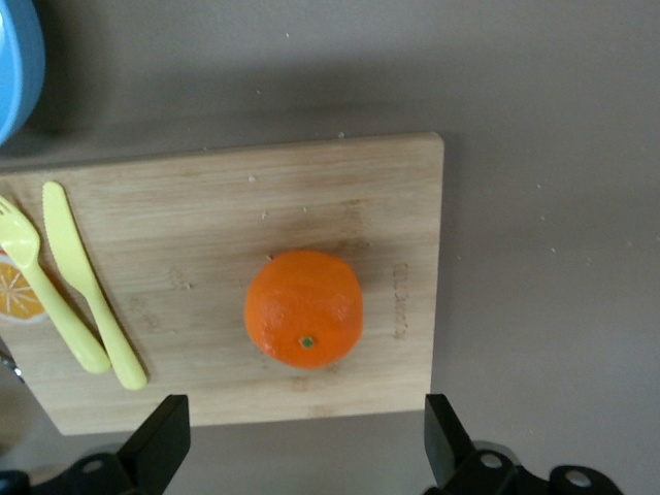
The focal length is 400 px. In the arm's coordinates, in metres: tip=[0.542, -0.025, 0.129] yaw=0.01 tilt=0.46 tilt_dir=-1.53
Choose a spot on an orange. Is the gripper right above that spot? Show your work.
Orange: at (304, 307)
Going straight down, the gripper lands at: (312, 299)
Error right in the picture ~ -0.004 m
Error up in the picture ~ -0.004 m
Picture right, in the arm's axes = (cos(yaw), sin(yaw)) = (cos(0.01), sin(0.01)) = (1.000, 0.010)
Picture up, in the arm's axes = (-sin(yaw), cos(yaw)) = (-0.010, 1.000)
Move = error right * picture right + error up * picture up = -0.004 * (1.000, 0.010) + (-0.004) * (-0.010, 1.000) = (-0.004, -0.004) m
New position = tip + move = (0.542, -0.025) + (-0.004, -0.004) = (0.538, -0.029) m
Length of the move = sqrt((-0.004)**2 + (-0.004)**2) = 0.006 m
Lined up (within 0.02 m)? 0.006 < 0.02, so yes
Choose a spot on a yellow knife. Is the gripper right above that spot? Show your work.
Yellow knife: at (91, 289)
Going straight down, the gripper lands at: (312, 299)
Error right in the picture ~ -0.154 m
Error up in the picture ~ -0.022 m (measured in the arm's xy plane; from this camera angle, the point appears above the landing spot)
Picture right, in the arm's axes = (cos(yaw), sin(yaw)) = (cos(0.01), sin(0.01)) = (1.000, 0.010)
Picture up, in the arm's axes = (-sin(yaw), cos(yaw)) = (-0.010, 1.000)
Move = error right * picture right + error up * picture up = -0.154 * (1.000, 0.010) + (-0.022) * (-0.010, 1.000) = (-0.154, -0.024) m
New position = tip + move = (0.542, -0.025) + (-0.154, -0.024) = (0.388, -0.049) m
Length of the move = sqrt((-0.154)**2 + (-0.024)**2) = 0.156 m
Lined up (within 0.02 m)? 0.156 >= 0.02, so no
